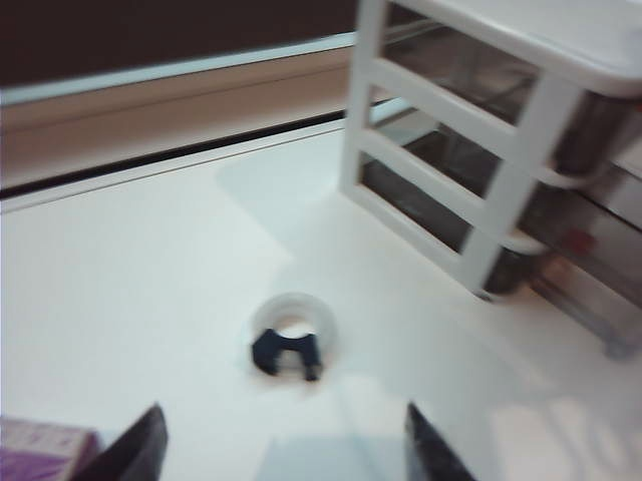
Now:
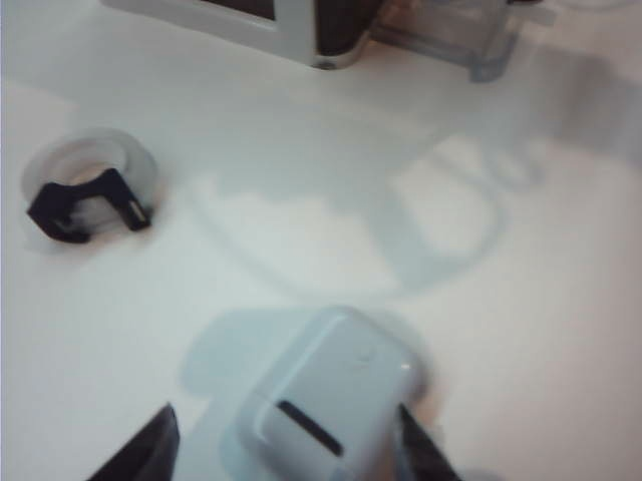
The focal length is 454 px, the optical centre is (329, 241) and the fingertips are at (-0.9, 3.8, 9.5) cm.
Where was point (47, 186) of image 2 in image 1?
[267, 332]
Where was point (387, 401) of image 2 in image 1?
out of view
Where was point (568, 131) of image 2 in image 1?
out of view
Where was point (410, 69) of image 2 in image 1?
[553, 324]
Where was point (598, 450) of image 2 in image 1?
out of view
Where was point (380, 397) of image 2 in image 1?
out of view
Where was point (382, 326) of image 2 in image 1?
out of view
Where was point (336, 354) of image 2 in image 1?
out of view
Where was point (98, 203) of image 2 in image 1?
[294, 355]
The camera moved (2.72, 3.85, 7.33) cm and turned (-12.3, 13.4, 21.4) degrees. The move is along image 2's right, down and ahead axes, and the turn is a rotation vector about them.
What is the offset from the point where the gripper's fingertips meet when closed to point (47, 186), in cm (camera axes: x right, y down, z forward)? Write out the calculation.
In image 1: (267, 332)
Lens distortion: small
Without the rotation = (267, 332) rotated by (12.3, -13.4, -21.4) degrees = (180, 274)
Parallax in x = 180 - 47 = 133 px
Pixels from centre = 180 - 329 = -149 px
Depth = (focal length * move right - pixels from centre * move ahead) / parallax = (454 * 2.72 - (-149) * 7.33) / 133 = (1234.88 - (-1092.17)) / 133 = 2327.05 / 133 = 17.5 cm
Right of the camera = (x - centre x) * depth / focal length = (47 - 329) * 17.5 / 454 = -10.9 cm
Down from the camera = (y - centre y) * depth / focal length = (186 - 241) * 17.5 / 454 = -2.1 cm
From the fingertips = (right, down, depth) - fingertips = (-10.9, -2.1, 17.5) - (-0.9, 3.8, 9.5) = (-10.0, -5.9, 8.0) cm
Between the fingers? no
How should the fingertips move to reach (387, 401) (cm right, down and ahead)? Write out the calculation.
In image 1: out of view, so can't triangulate
Depth by eye ≈ 13.3 cm
Right of the camera = (x - centre x) * depth / focal length = (387 - 329) * 13.3 / 454 = 1.7 cm
Down from the camera = (y - centre y) * depth / focal length = (401 - 241) * 13.3 / 454 = 4.7 cm
From the fingertips = (right, down, depth) - fingertips = (1.7, 4.7, 13.3) - (-0.9, 3.8, 9.5) = (2.6, 0.9, 3.8) cm
Between the fingers? no
